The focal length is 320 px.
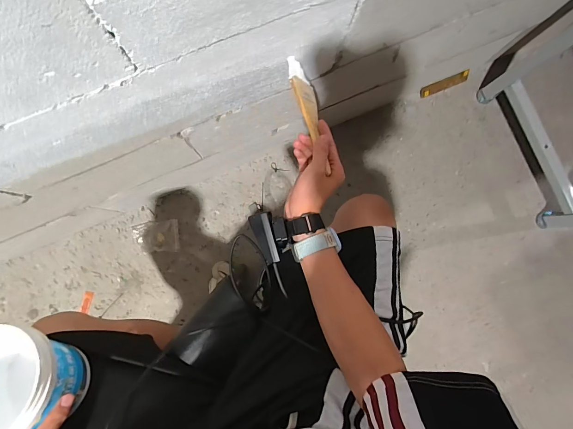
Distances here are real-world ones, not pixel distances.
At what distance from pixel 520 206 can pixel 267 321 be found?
102.6 cm

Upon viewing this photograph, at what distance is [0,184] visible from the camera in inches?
18.96

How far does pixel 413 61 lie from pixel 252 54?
19.58 inches

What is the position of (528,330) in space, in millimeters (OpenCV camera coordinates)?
(832, 401, 1127)

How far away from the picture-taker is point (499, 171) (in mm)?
1054

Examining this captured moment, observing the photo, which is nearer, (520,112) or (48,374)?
(48,374)

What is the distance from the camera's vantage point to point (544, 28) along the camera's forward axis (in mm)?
918

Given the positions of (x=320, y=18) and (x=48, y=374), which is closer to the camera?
(x=48, y=374)

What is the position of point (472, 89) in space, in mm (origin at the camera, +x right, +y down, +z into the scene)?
(610, -412, 1073)

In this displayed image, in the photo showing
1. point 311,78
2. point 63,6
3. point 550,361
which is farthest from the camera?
point 550,361

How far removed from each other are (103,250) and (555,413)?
1.609m

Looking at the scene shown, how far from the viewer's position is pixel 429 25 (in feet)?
2.023

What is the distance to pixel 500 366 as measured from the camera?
1226 mm

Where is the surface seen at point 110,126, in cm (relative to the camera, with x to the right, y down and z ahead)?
(-25.4, -12.7, 46.3)

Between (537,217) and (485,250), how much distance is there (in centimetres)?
22.6

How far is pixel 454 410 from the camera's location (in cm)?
30.4

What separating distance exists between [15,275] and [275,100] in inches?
33.53

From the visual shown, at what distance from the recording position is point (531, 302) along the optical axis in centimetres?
109.5

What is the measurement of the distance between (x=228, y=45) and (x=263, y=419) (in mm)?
475

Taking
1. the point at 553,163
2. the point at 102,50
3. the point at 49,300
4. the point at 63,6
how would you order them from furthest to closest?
the point at 553,163 > the point at 49,300 > the point at 102,50 > the point at 63,6

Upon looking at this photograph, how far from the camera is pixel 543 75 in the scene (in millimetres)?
1153

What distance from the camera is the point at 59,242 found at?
89.7 cm

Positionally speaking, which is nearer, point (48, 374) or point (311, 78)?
point (48, 374)
